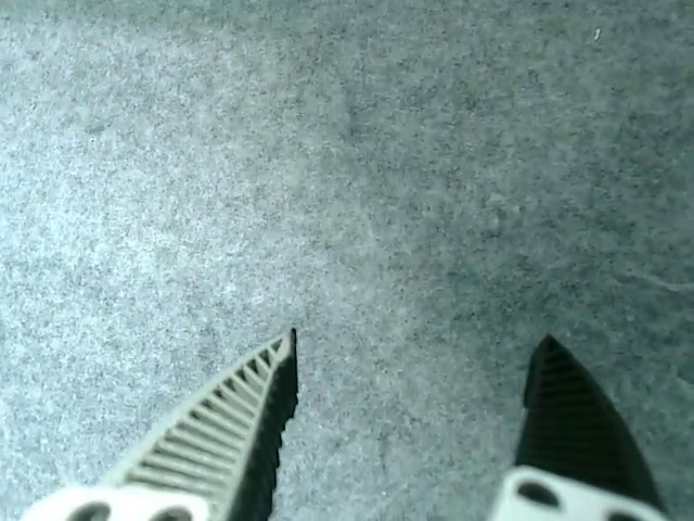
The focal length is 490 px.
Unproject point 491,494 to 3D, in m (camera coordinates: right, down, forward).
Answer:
(0.054, 0.085, 0.182)

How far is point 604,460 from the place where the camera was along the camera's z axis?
0.265 ft

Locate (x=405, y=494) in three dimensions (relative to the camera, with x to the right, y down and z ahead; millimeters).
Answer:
(23, 89, 190)

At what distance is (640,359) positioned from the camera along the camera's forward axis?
17.6cm

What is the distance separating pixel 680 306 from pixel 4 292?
0.295 m

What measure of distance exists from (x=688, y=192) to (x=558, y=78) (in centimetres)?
6.4

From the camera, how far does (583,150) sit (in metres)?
0.189

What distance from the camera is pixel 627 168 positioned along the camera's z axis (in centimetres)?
18.4

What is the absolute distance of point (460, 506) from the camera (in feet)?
0.605

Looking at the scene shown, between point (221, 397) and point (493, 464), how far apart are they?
12.5 cm

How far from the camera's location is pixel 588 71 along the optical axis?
7.53 inches

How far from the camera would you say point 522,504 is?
0.226 feet

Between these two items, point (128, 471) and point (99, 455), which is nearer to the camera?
point (128, 471)

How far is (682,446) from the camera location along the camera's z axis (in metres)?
0.169

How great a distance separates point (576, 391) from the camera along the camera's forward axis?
3.99 inches

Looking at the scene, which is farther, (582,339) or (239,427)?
(582,339)

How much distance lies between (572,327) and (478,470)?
6.4 cm

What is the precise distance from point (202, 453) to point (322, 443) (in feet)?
0.399

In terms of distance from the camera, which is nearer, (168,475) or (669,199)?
(168,475)

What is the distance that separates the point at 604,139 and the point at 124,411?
9.10 inches

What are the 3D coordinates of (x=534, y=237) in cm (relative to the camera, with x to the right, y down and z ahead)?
(7.3, -1.1, 18.9)
